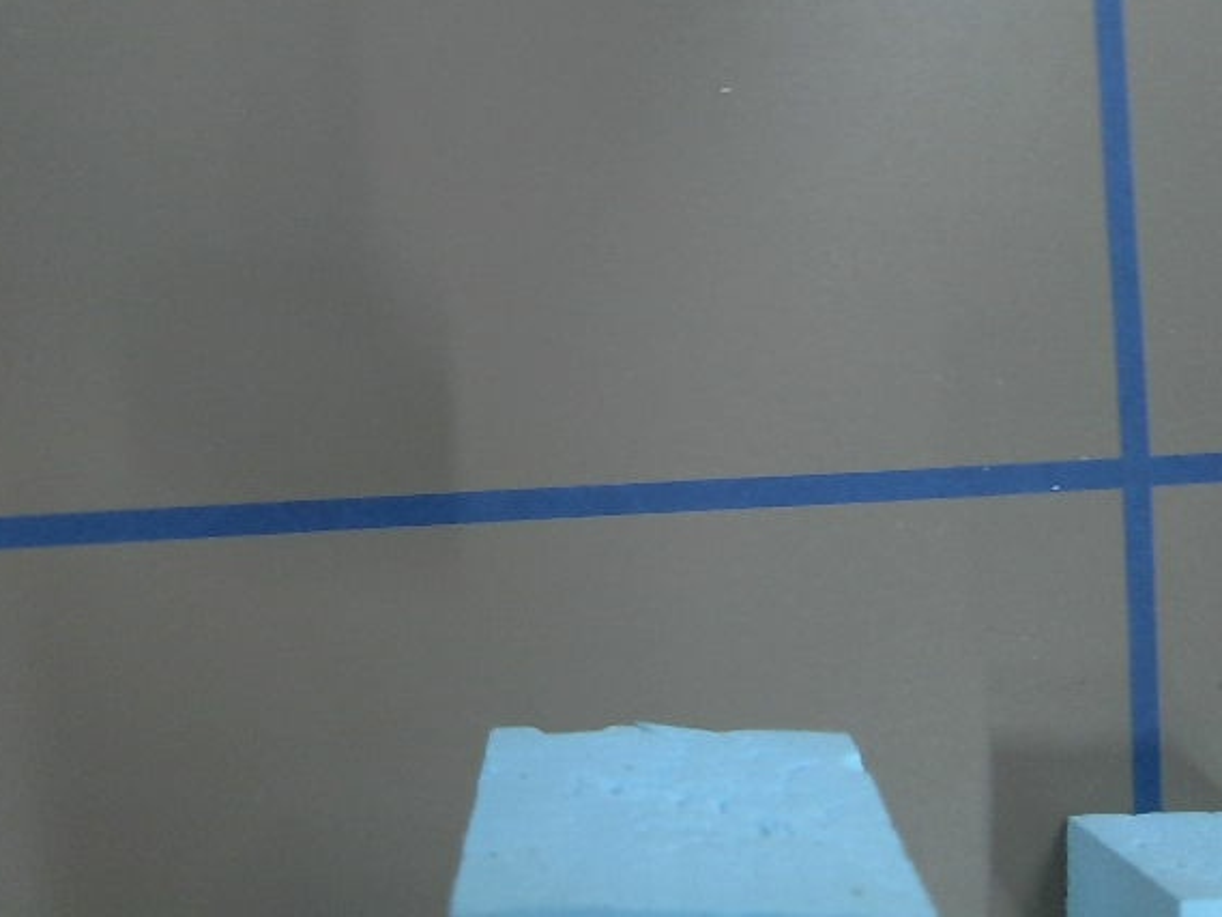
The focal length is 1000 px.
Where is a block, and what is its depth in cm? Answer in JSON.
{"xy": [649, 819], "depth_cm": 13.9}
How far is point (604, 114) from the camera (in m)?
0.319
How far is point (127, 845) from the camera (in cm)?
31.0
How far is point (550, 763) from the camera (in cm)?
15.4
